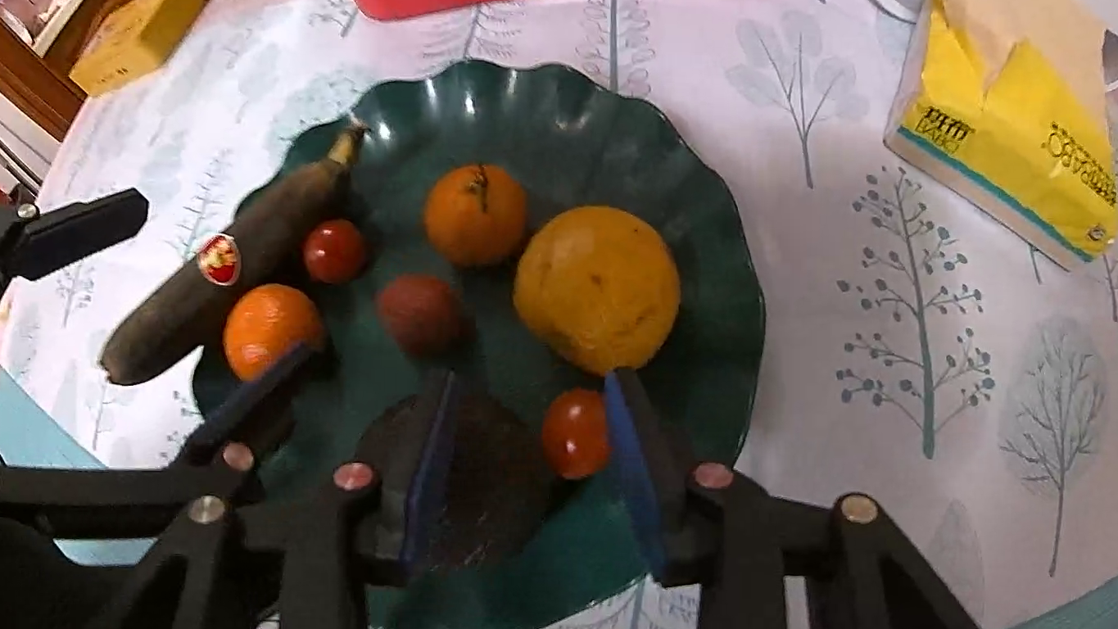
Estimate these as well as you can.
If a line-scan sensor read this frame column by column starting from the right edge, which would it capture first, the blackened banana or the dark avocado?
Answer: The dark avocado.
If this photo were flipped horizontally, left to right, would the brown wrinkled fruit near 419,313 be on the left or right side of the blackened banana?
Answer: Left.
